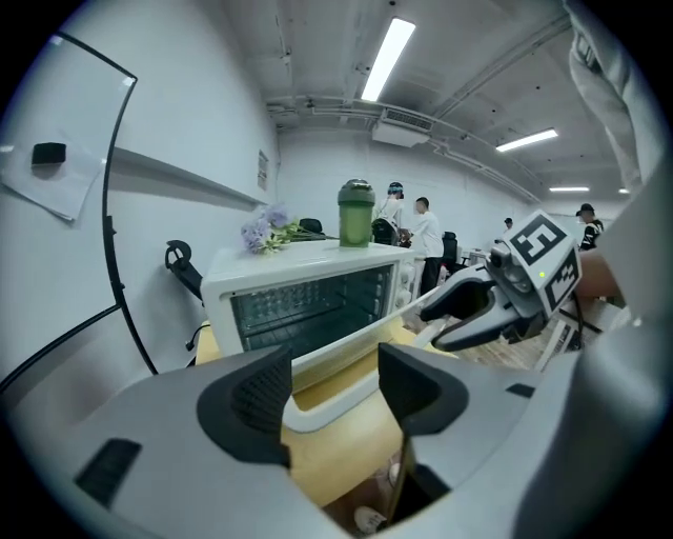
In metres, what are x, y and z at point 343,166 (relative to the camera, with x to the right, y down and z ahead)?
(0.187, -2.029, 2.879)

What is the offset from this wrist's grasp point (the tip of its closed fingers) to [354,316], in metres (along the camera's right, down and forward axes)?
(0.057, 0.100, 0.372)

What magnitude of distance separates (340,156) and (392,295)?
337.2 cm

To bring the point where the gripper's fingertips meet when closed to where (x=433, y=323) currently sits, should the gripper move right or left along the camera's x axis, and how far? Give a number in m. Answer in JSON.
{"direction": "right", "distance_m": 0.130}

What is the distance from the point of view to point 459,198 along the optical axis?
3.216 metres

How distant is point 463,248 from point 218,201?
4.639m

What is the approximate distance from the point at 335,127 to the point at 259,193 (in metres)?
2.133

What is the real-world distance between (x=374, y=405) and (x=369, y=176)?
3.526 metres

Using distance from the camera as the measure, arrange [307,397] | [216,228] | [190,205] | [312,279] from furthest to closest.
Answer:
[216,228] > [190,205] > [307,397] > [312,279]

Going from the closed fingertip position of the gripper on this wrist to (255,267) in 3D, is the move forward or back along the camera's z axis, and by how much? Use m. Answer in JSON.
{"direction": "forward", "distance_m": 0.081}

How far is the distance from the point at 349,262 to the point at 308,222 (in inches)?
78.87

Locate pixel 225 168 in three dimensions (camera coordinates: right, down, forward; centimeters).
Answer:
(-103.5, -94.2, 119.5)

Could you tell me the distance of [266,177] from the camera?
7.648 feet

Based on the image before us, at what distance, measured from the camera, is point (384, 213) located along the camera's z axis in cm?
188.8

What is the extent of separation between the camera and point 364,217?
1.111 ft

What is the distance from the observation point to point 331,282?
0.540 m

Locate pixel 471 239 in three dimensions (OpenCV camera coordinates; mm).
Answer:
(3762, -766, 3504)

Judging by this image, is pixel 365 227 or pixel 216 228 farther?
pixel 216 228

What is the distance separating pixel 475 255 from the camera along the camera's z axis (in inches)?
127.95

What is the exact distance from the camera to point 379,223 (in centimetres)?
180.7

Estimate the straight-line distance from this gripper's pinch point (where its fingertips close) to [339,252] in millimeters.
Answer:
205

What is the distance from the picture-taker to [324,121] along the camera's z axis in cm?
248.0

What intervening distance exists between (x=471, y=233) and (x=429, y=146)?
2.494 metres

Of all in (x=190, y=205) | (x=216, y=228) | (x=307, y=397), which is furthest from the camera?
(x=216, y=228)

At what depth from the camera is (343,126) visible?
2584mm

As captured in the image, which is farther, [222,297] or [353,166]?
[353,166]
